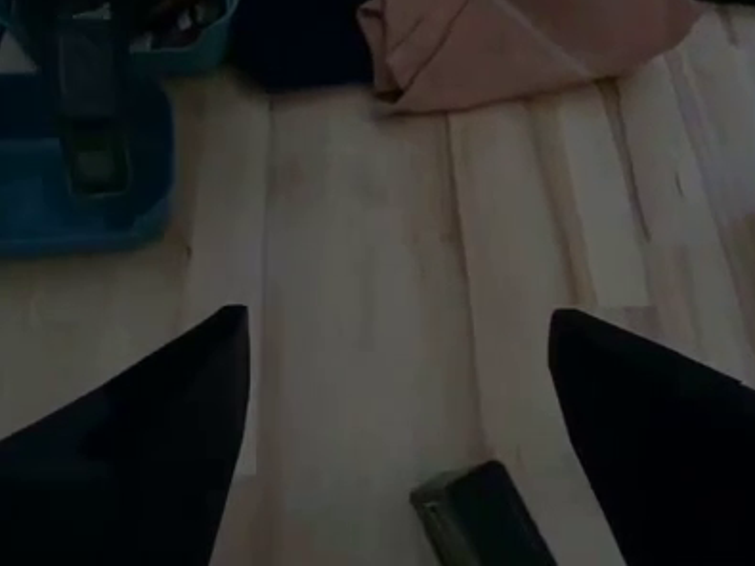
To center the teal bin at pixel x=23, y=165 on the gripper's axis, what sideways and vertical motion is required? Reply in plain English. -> The alignment correction needed for the teal bin at pixel x=23, y=165 in the gripper's frame is 23 cm to the left and 5 cm down.
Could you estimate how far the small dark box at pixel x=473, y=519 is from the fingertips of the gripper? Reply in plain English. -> The gap between the jaw tips and the small dark box at pixel x=473, y=519 is about 21 cm.
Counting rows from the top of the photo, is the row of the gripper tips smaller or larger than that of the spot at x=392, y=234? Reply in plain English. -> The row number is larger for the gripper tips.
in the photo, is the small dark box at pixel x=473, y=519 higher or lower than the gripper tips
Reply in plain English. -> In the photo, the small dark box at pixel x=473, y=519 appears lower than the gripper tips.
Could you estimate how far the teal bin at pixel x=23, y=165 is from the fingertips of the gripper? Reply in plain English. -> The gap between the jaw tips and the teal bin at pixel x=23, y=165 is about 39 cm.
